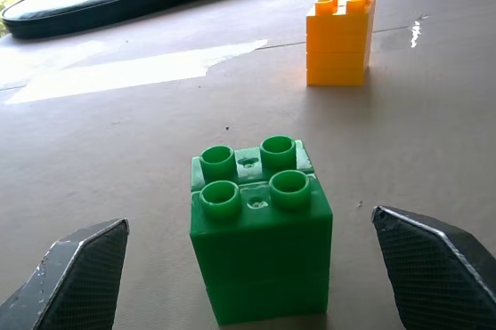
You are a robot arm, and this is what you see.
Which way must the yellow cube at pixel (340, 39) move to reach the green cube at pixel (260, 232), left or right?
Left.

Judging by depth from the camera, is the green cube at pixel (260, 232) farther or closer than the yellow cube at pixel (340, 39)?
Closer.

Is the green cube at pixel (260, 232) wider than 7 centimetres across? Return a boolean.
False

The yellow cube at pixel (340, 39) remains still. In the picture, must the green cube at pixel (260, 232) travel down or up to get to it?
Up.

